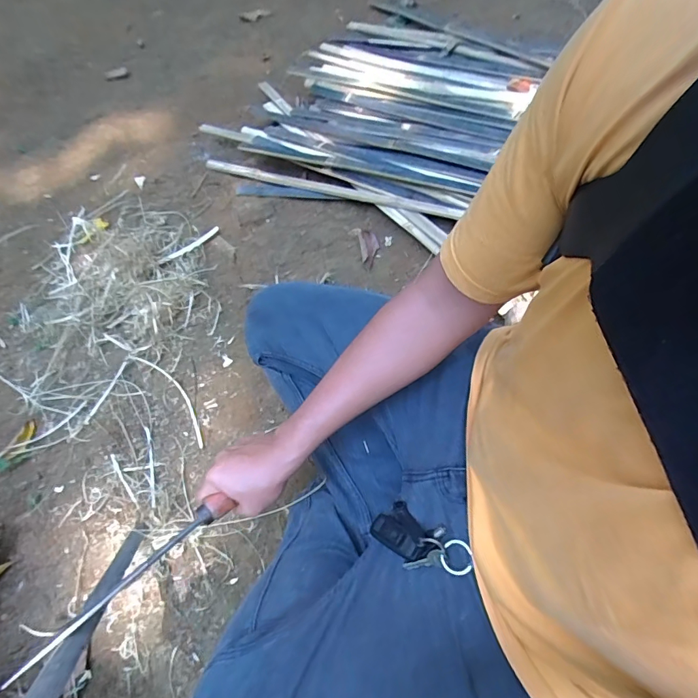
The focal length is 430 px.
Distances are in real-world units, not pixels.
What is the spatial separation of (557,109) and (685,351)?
0.169 meters

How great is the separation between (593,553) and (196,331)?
82.9 centimetres

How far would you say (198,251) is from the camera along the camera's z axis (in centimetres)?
103.8

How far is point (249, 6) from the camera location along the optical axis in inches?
67.33

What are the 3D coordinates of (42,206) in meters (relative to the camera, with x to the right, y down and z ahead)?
(-0.858, -0.399, 1.217)

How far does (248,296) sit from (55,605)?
0.638 metres

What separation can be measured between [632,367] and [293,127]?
3.929ft

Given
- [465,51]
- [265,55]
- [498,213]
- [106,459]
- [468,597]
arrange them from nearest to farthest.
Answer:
[498,213] < [468,597] < [106,459] < [465,51] < [265,55]

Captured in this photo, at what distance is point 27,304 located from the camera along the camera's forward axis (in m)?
1.039

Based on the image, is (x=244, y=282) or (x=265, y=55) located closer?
(x=244, y=282)

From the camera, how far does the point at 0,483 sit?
82.1 cm

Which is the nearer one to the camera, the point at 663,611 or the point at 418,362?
the point at 663,611

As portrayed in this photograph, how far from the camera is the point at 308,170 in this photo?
1074 millimetres

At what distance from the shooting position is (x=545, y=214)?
30.3cm

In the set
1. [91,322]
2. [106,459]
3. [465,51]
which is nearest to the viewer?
[106,459]

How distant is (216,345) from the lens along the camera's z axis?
0.900 meters

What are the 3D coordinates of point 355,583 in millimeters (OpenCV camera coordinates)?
(7, 260, 480)

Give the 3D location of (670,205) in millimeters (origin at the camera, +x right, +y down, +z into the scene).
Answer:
(140, -63, 189)

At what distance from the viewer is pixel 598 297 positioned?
0.208 m

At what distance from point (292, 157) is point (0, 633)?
108.8 cm

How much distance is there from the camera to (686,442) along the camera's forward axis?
0.176 meters

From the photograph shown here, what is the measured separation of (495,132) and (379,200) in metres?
0.320

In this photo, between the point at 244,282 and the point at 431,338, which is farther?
the point at 244,282
